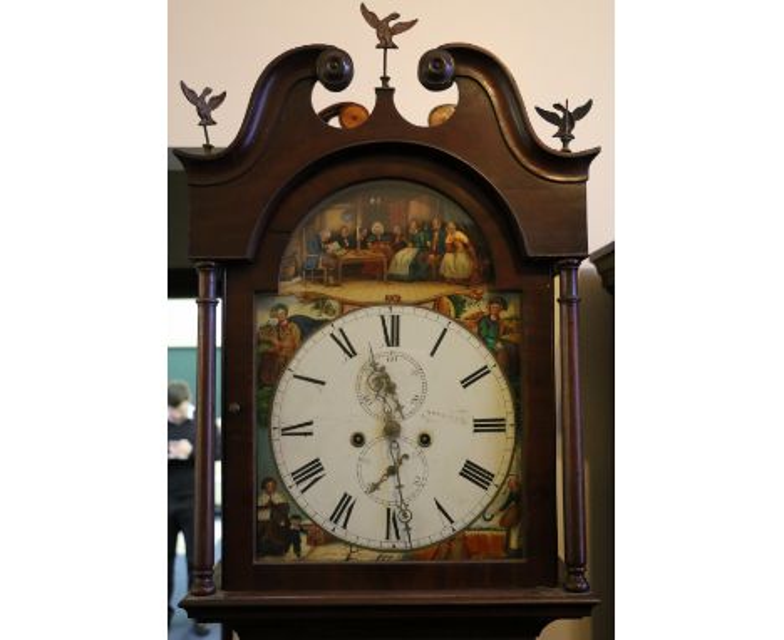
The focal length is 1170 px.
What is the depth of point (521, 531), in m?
1.53
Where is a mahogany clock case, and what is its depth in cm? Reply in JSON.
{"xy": [329, 166], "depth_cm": 154.6}
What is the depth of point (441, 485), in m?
1.53
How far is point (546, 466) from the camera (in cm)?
153.0
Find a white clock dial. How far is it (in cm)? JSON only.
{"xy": [392, 428], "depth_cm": 153.9}
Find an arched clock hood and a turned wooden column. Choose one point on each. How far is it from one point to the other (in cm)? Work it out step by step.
Arched clock hood: pixel (387, 138), depth ~ 153.1 cm
Turned wooden column: pixel (205, 433), depth ~ 151.8 cm
Offset in the image plane ~ 45.2 cm
Depth offset = 153.1 - 151.8 = 1.3 cm
Straight-line distance = sqrt(offset in the image plane**2 + depth offset**2) = sqrt(45.2**2 + 1.3**2) = 45.2 cm
